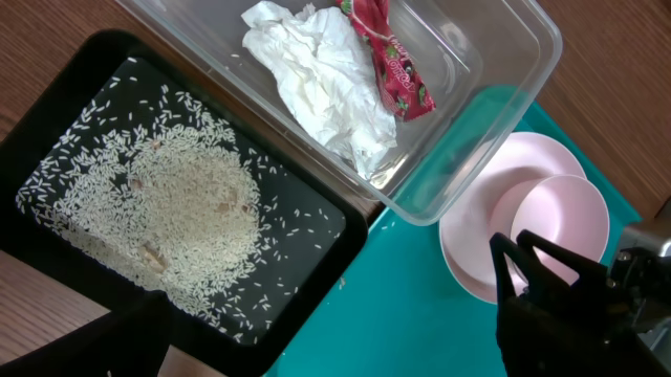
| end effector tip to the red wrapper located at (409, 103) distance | 22.9cm |
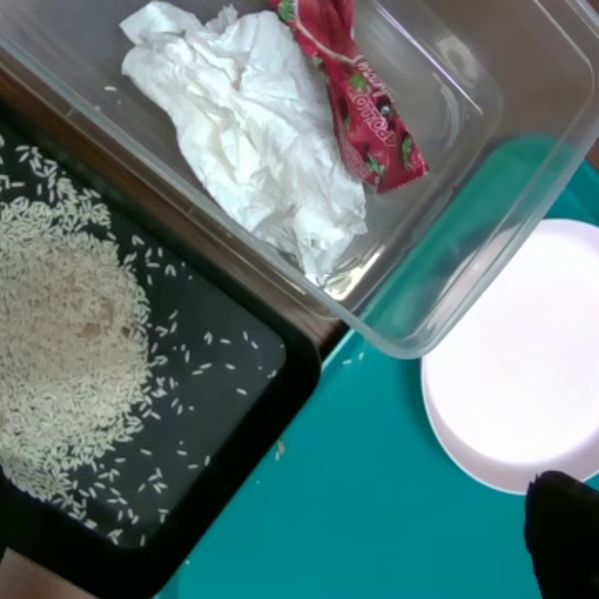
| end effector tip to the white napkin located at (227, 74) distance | 24.6cm |
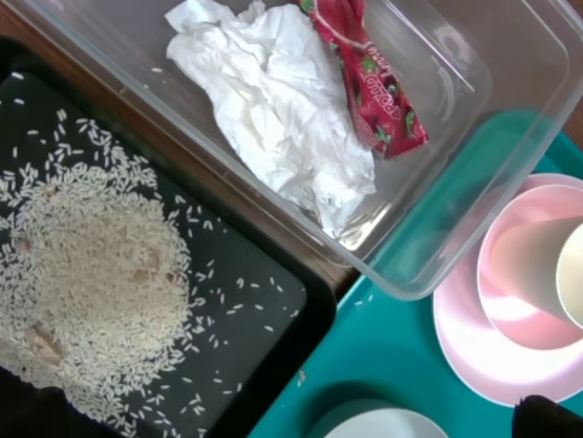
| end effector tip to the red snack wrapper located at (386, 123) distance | 23.1cm |
